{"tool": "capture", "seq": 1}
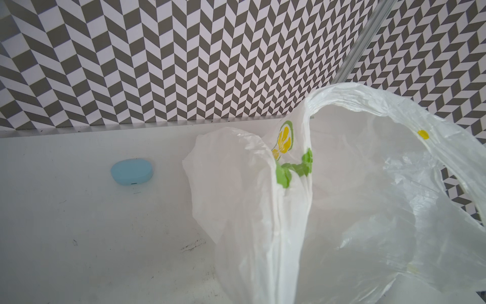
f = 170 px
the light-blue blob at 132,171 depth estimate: 31 cm
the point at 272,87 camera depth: 53 cm
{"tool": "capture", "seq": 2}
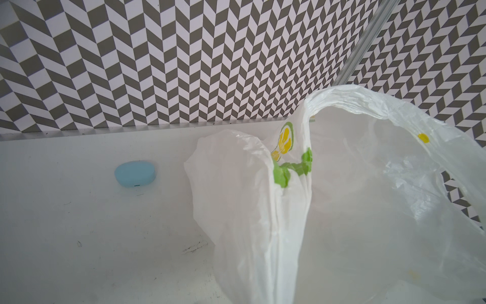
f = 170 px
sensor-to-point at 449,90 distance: 45 cm
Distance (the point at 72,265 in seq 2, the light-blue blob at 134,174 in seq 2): 14 cm
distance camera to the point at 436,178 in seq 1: 21 cm
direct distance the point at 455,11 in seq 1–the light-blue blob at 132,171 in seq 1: 80 cm
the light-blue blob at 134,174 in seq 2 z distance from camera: 31 cm
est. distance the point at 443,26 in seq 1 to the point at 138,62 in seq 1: 73 cm
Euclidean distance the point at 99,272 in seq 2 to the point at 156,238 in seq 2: 7 cm
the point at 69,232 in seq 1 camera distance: 24 cm
